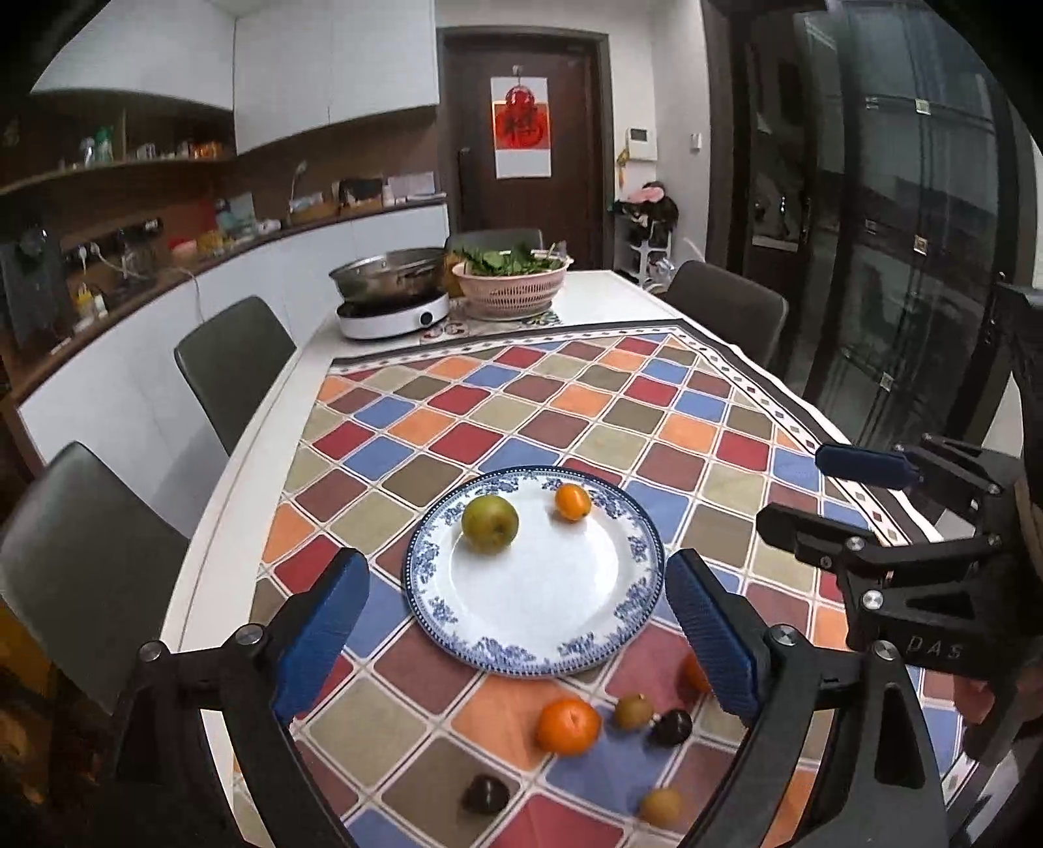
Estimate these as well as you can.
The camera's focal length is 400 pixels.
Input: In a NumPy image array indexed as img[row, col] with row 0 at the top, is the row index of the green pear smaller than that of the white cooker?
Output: no
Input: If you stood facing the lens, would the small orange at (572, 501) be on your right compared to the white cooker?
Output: no
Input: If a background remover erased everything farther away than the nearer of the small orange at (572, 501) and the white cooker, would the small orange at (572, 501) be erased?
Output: no
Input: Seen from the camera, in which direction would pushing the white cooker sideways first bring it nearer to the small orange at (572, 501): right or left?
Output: right
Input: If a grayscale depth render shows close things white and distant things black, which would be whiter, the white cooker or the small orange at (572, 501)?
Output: the small orange
